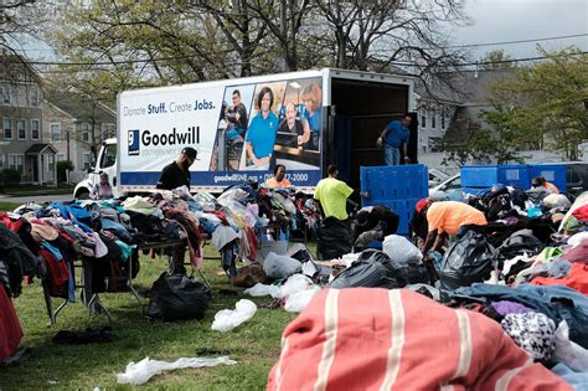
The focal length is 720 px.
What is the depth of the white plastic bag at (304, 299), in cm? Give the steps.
Opposite edges: (288, 312), (315, 285)
True size ≈ 41.0 cm
Apparent size = √((315 − 288)² + (312 − 285)²) = 38 px
Depth = focal length × true size ÷ apparent size = 720 × 41.0 ÷ 38 = 776.8 cm
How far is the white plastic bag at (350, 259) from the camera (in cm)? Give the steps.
Opposite edges: (344, 266), (361, 252)
True size ≈ 27.7 cm
Apparent size = √((361 − 344)² + (266 − 252)²) = 22 px
Depth = focal length × true size ÷ apparent size = 720 × 27.7 ÷ 22 = 906.5 cm
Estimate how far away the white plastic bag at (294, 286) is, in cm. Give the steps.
Opposite edges: (280, 292), (311, 280)
True size ≈ 39.9 cm
Apparent size = √((311 − 280)² + (292 − 280)²) = 33 px
Depth = focal length × true size ÷ apparent size = 720 × 39.9 ÷ 33 = 870.5 cm
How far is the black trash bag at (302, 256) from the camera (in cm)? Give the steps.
Opposite edges: (290, 256), (310, 256)
True size ≈ 28.6 cm
Apparent size = 310 − 290 = 20 px
Depth = focal length × true size ÷ apparent size = 720 × 28.6 ÷ 20 = 1029.6 cm
